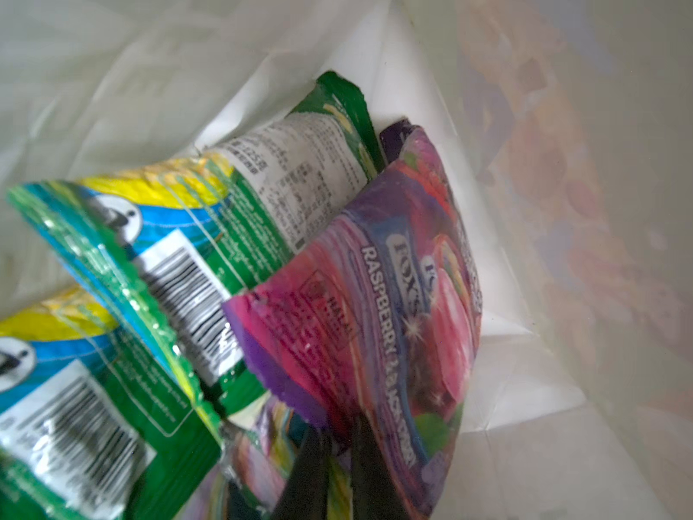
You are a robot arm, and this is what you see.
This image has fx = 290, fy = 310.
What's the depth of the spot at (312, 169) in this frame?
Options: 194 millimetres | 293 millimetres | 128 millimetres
128 millimetres
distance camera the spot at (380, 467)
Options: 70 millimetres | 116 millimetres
70 millimetres
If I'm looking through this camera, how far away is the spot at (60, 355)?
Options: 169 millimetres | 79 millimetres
79 millimetres
